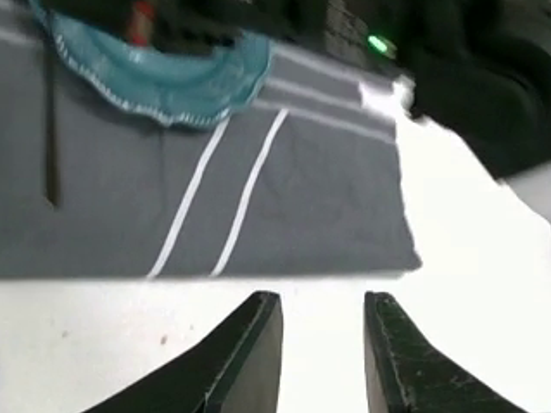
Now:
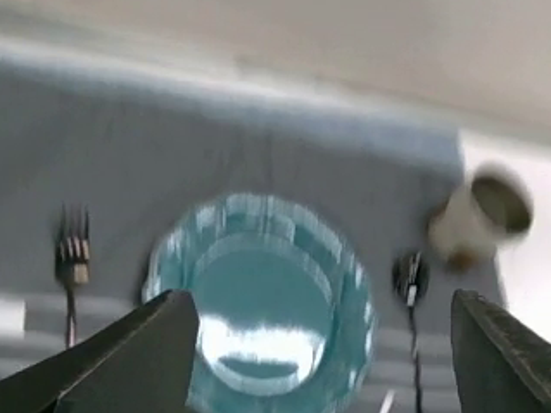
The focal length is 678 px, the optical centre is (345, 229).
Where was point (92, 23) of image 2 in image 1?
out of view
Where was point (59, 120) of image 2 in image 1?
out of view
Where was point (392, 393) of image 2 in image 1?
[285, 111]
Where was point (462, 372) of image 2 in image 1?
on the gripper
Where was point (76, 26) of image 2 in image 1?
out of view
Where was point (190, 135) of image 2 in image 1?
out of view
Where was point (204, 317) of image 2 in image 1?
out of view
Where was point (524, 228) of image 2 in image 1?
out of view
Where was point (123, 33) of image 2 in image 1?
out of view
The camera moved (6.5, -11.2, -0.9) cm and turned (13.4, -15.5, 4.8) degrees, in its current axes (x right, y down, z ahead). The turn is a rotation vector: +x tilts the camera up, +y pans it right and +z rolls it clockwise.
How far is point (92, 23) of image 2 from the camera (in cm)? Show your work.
Match in image 1: out of view, so can't triangulate
Depth ~ 61.7 cm
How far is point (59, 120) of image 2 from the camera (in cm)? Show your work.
Match in image 1: out of view, so can't triangulate
Depth ~ 55.8 cm
